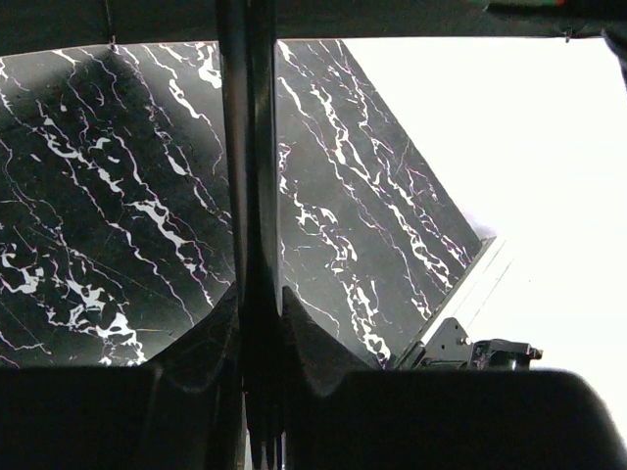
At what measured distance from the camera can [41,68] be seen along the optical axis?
38.8 cm

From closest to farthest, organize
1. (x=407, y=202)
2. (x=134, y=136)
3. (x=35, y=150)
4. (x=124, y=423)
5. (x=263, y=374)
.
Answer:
(x=124, y=423) < (x=263, y=374) < (x=35, y=150) < (x=134, y=136) < (x=407, y=202)

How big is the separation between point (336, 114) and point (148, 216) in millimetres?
304

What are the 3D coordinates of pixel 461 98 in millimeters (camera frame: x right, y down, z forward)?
(203, -189, 609)

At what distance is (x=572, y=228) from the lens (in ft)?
2.070

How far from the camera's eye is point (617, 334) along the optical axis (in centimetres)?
69.3

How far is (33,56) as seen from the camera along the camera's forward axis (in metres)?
0.387

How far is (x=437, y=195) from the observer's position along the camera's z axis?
2.163 feet

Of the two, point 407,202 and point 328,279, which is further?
point 407,202

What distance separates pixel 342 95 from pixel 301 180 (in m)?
0.162

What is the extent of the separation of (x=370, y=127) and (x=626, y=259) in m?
0.389

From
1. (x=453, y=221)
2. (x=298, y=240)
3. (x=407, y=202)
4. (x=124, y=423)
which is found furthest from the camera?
(x=453, y=221)

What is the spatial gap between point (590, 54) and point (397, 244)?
0.301 metres

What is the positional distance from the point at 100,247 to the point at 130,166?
0.089 metres

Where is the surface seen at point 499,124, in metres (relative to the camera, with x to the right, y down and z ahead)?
(0.249, -0.149, 0.600)

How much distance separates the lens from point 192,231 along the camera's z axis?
1.414ft

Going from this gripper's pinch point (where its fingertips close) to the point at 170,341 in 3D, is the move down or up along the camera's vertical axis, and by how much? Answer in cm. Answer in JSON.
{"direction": "down", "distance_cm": 8.2}

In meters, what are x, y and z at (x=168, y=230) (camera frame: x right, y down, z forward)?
(-0.148, -0.004, 0.417)

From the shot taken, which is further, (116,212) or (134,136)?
(134,136)

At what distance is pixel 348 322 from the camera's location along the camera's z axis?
0.510 meters

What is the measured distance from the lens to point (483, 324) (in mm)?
639

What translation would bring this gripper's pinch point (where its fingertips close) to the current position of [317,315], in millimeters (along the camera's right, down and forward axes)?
(22, 74, 341)

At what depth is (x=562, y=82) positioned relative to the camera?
53.2 cm

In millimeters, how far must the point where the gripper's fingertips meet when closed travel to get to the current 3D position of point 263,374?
46

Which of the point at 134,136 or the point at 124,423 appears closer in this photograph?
the point at 124,423

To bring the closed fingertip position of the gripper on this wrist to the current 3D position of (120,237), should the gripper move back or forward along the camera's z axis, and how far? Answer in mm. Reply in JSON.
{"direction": "forward", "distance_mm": 242}

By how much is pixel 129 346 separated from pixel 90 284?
67mm
